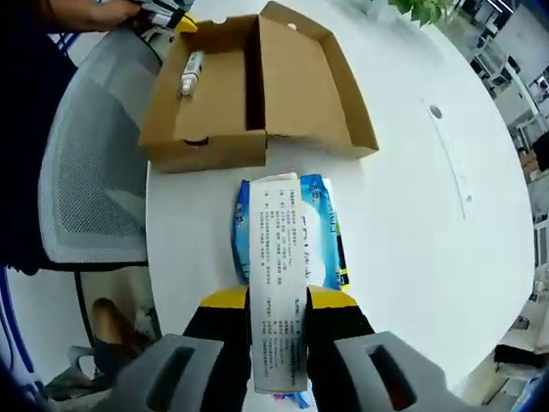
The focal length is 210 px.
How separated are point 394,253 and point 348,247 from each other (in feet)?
0.26

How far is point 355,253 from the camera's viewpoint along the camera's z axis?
10.51 inches

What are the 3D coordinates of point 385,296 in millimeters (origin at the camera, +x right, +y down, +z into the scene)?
(163, 135, 254)

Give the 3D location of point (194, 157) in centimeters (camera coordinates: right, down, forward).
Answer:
(-10.0, -6.0, 23.8)

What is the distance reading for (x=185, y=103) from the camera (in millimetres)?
309

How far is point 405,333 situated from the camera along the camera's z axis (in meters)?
0.24

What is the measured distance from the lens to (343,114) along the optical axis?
0.985 ft

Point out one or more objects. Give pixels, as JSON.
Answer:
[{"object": "grey mesh office chair", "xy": [92, 171]}]

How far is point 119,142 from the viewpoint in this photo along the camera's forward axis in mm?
264

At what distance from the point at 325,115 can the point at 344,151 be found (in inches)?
2.29

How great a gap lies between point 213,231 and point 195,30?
1.209ft

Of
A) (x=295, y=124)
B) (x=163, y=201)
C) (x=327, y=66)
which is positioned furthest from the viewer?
(x=327, y=66)

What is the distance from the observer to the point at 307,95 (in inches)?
10.07

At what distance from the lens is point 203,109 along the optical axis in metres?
0.31

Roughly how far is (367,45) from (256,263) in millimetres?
582

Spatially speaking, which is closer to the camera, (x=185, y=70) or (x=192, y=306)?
(x=192, y=306)

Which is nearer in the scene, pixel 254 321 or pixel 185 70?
pixel 254 321

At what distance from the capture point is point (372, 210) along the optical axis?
0.922 feet
